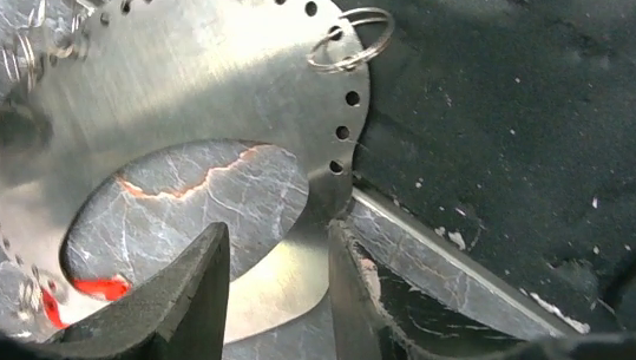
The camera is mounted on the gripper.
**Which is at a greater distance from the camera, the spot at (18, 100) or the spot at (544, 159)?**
The spot at (18, 100).

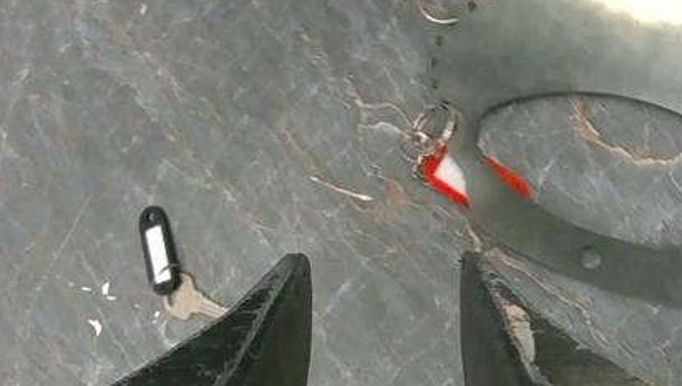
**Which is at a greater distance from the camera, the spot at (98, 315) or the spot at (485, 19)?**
The spot at (98, 315).

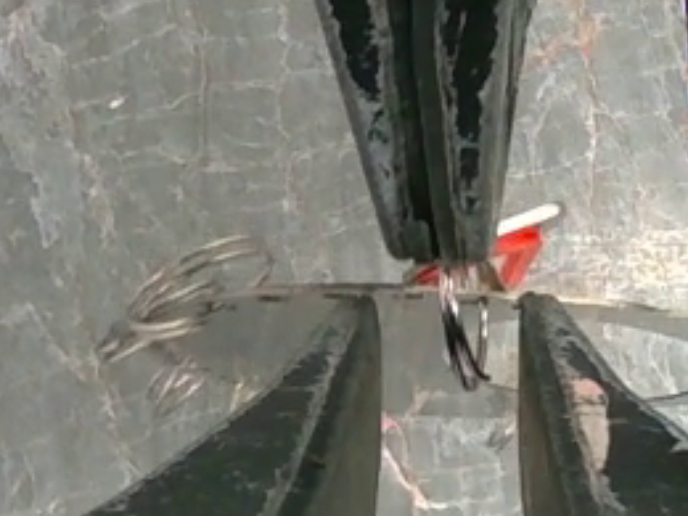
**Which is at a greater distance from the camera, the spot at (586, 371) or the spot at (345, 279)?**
The spot at (345, 279).

